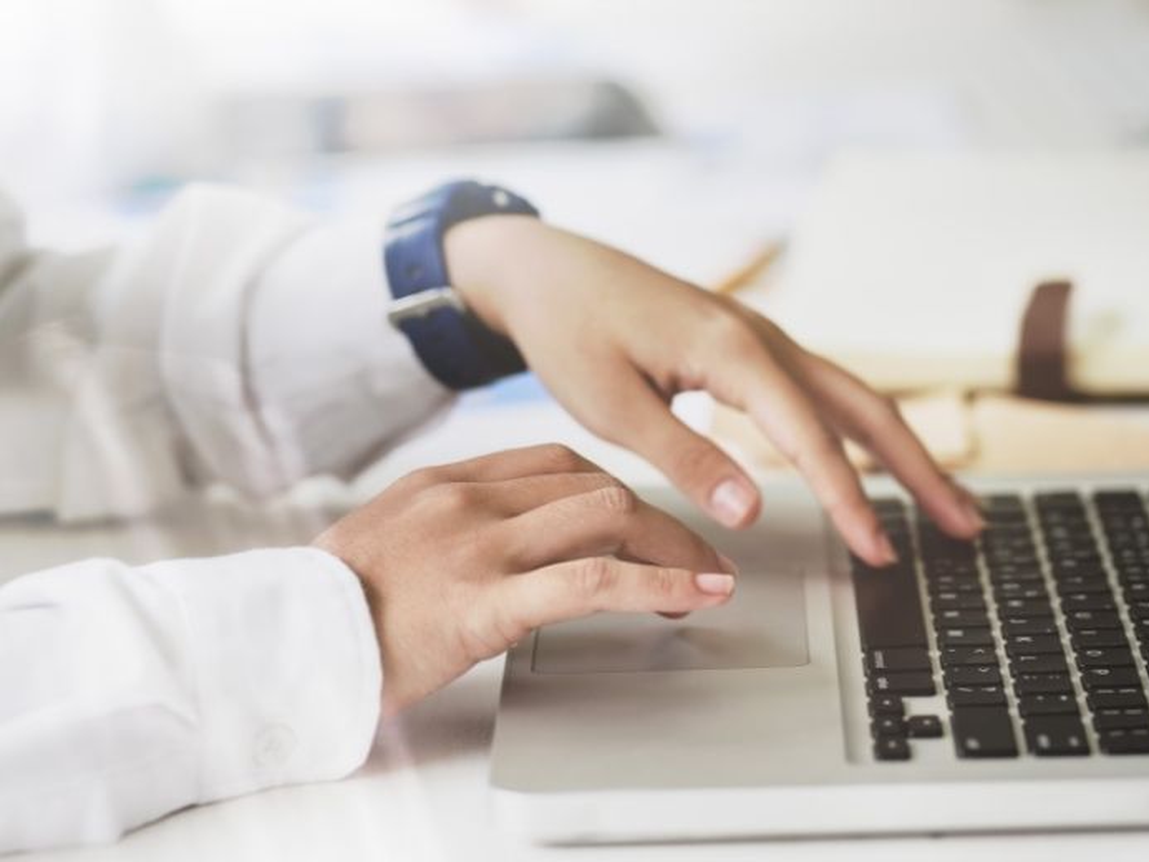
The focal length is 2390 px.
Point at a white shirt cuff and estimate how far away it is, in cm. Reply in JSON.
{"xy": [276, 667], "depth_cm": 65.7}
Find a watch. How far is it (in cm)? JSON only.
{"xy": [435, 292], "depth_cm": 77.3}
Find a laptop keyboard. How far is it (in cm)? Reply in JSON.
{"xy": [1056, 632], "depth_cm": 69.9}
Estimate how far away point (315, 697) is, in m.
0.66
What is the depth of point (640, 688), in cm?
68.4
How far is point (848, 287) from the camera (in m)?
0.95
